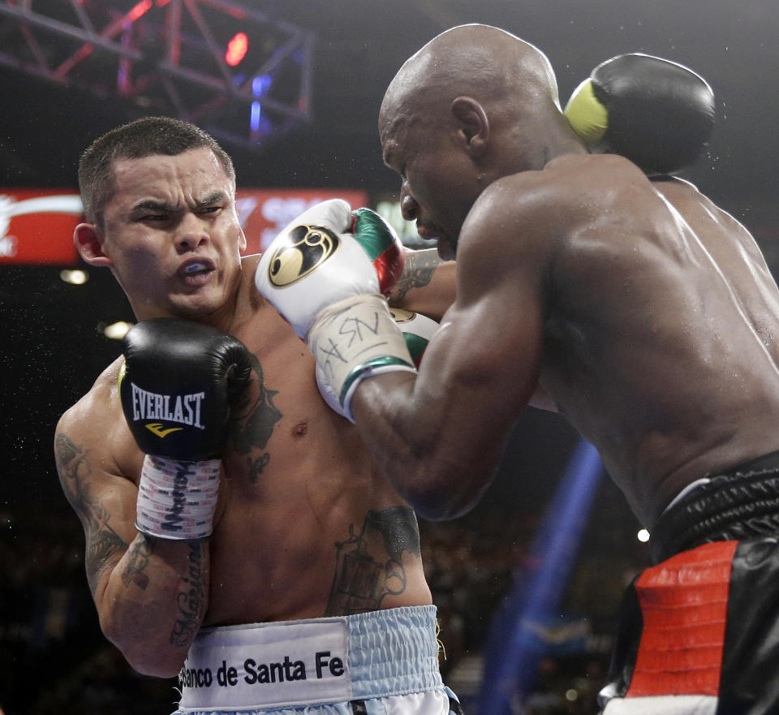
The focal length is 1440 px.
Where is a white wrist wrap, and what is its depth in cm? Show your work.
Position in the image: (356, 346)
Edge pixels: (325, 398), (382, 297)
Apparent size = √((382 − 325)² + (398 − 297)²) = 116 px
True size ≈ 13.0 cm
Distance from the camera = focal length × true size ÷ apparent size = 1440 × 13.0 ÷ 116 = 161.4 cm
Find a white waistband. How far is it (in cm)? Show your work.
Position in the image: (312, 661)
Edge pixels: (178, 676), (436, 647)
Apparent size = √((436 − 178)² + (676 − 647)²) = 260 px
True size ≈ 32.4 cm
Distance from the camera = focal length × true size ÷ apparent size = 1440 × 32.4 ÷ 260 = 179.4 cm
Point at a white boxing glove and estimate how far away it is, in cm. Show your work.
Position in the image: (337, 295)
Edge pixels: (316, 205), (350, 418)
Apparent size = √((350 − 316)² + (418 − 205)²) = 216 px
True size ≈ 25.1 cm
Distance from the camera = focal length × true size ÷ apparent size = 1440 × 25.1 ÷ 216 = 167.3 cm
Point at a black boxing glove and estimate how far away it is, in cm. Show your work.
Position in the image: (179, 419)
Edge pixels: (176, 537), (182, 320)
Apparent size = √((182 − 176)² + (537 − 320)²) = 217 px
True size ≈ 27.1 cm
Distance from the camera = focal length × true size ÷ apparent size = 1440 × 27.1 ÷ 217 = 179.8 cm
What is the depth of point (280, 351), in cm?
192.6
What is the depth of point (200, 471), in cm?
178.6
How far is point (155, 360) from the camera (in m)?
1.799
